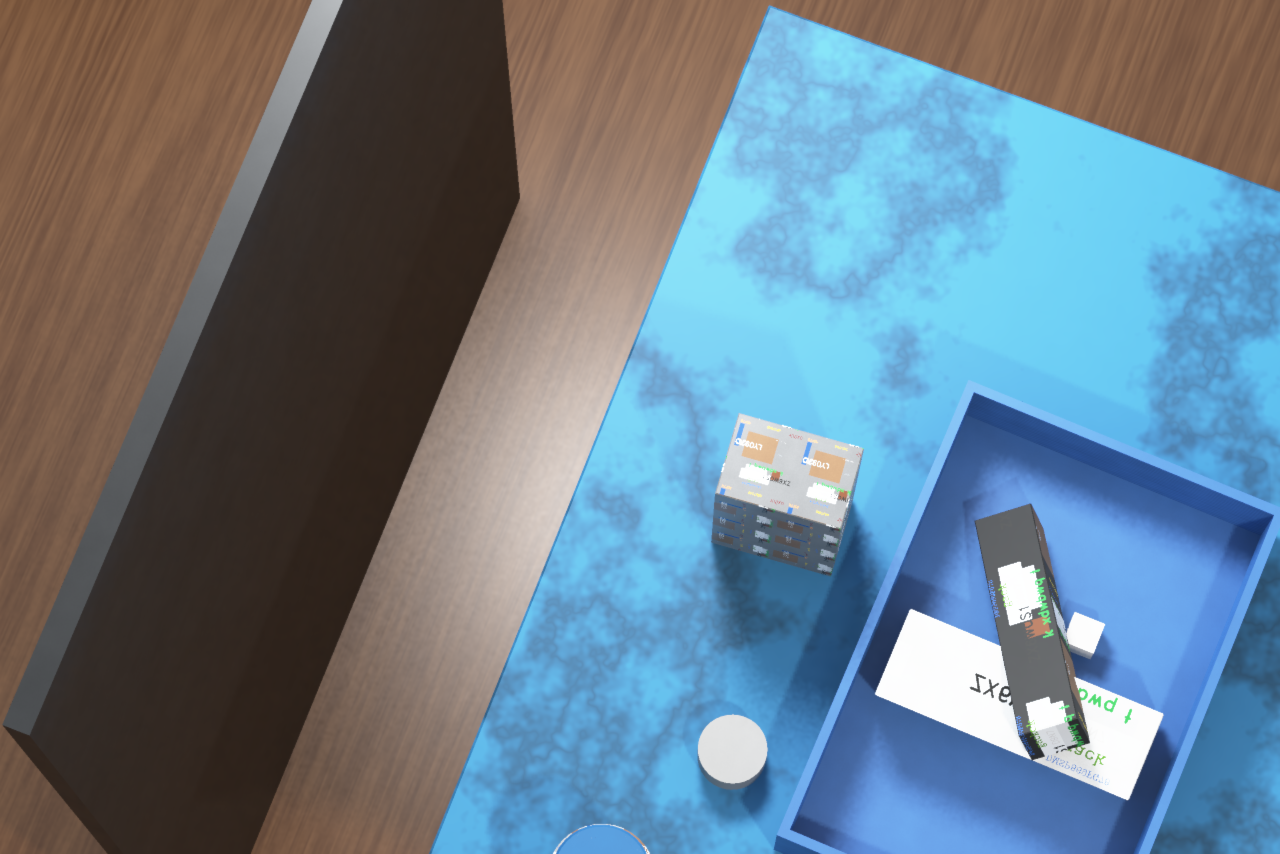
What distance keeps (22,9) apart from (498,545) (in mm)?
732

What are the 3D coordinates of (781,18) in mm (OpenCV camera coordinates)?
(113, -326, 3445)

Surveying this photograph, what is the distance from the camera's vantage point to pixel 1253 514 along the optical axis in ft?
10.80

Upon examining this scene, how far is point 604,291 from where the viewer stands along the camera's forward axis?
167.96 inches

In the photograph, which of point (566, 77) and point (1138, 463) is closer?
point (1138, 463)

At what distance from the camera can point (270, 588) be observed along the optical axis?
3.67 meters

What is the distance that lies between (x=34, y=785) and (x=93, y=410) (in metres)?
0.37

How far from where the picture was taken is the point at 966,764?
3297 mm

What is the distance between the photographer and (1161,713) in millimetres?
3223

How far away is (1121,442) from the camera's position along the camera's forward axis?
3.28 m

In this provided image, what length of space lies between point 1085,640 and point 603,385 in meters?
1.04

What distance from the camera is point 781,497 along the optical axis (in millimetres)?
3178

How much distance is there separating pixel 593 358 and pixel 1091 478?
98.8 cm

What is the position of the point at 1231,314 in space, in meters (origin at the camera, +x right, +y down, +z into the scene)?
(0.464, -0.088, 3.386)

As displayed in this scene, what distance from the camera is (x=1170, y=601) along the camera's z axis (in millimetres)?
3328

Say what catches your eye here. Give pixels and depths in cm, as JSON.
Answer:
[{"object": "cube", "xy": [1083, 635], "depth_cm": 329.6}]

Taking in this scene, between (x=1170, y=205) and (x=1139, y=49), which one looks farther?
(x=1139, y=49)

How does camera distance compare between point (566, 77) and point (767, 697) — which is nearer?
point (767, 697)
